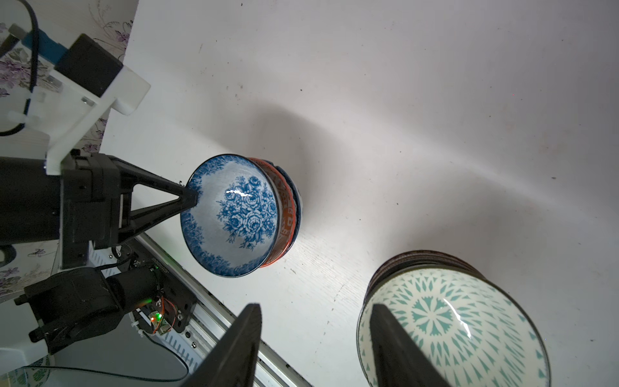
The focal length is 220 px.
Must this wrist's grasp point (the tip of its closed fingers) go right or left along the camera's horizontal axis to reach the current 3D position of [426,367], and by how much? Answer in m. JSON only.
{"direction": "right", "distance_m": 0.033}

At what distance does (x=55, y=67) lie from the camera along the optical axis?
0.14 meters

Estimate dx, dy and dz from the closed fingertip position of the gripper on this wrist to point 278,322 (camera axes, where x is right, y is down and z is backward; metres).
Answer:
(-0.048, 0.126, -0.221)

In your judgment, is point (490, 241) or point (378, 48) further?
point (378, 48)

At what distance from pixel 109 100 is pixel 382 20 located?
11.24 inches

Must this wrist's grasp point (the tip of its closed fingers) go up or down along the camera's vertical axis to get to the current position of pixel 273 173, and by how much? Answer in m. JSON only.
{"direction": "up", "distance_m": 0.069}

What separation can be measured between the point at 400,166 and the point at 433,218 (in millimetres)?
65

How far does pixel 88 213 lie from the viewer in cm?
15.0

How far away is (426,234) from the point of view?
24.5 centimetres

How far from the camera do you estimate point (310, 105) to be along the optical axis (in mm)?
292

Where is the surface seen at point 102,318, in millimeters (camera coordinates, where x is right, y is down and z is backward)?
(-286, 161, -296)

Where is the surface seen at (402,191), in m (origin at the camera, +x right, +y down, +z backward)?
(0.107, -0.001, -0.254)

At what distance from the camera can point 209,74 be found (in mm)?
352

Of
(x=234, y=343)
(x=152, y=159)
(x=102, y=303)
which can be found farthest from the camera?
(x=152, y=159)

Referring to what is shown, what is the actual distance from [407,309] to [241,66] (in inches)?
14.34

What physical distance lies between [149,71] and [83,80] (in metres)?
0.32

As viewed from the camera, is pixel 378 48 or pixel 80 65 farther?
pixel 378 48

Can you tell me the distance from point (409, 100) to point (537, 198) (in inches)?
6.03

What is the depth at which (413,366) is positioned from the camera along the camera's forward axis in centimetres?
6.3

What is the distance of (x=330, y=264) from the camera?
28.7 cm

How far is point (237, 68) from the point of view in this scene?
33.2cm

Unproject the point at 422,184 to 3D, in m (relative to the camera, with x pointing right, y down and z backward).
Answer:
(0.126, -0.008, -0.246)

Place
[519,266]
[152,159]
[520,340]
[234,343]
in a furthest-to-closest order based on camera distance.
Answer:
[152,159] → [519,266] → [520,340] → [234,343]

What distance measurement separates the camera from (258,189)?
0.26 meters

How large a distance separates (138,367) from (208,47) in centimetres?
56.8

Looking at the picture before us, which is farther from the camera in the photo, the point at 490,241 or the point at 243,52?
the point at 243,52

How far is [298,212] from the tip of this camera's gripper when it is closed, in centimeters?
14.8
